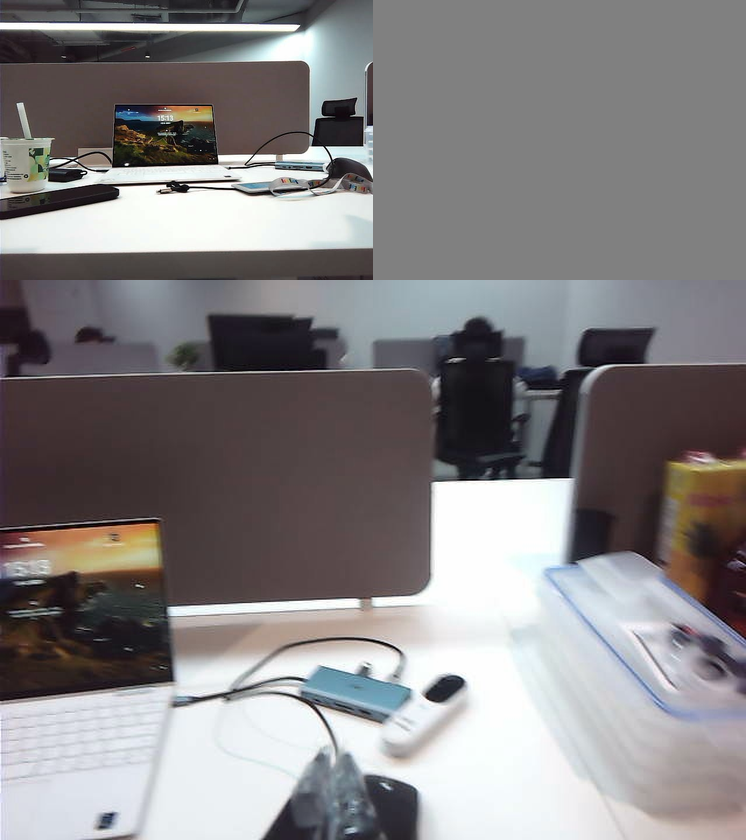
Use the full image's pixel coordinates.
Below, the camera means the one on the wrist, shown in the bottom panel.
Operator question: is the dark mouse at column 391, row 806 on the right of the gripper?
yes

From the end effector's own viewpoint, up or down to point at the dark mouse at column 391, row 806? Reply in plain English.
The gripper, to aim squarely at the dark mouse at column 391, row 806, must move in the image down.

